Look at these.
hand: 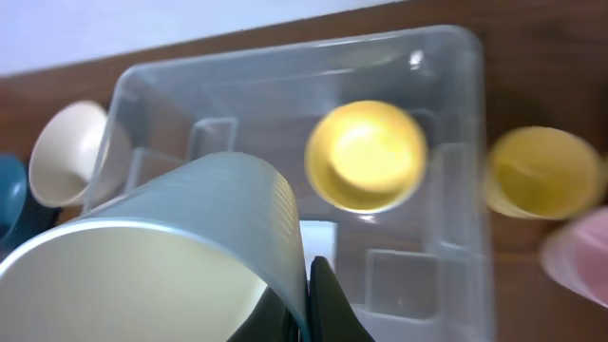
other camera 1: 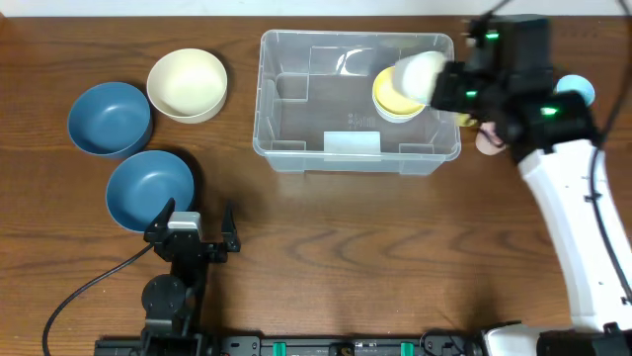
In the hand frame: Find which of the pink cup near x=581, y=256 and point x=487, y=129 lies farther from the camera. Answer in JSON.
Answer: {"result": "point x=487, y=129"}
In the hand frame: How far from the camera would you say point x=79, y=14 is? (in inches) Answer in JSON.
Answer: {"result_in": 19.0}
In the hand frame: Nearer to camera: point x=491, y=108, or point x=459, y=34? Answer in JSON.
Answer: {"result": "point x=459, y=34"}
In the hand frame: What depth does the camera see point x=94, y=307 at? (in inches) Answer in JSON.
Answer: {"result_in": 4.1}
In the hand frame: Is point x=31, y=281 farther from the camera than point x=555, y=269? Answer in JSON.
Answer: {"result": false}
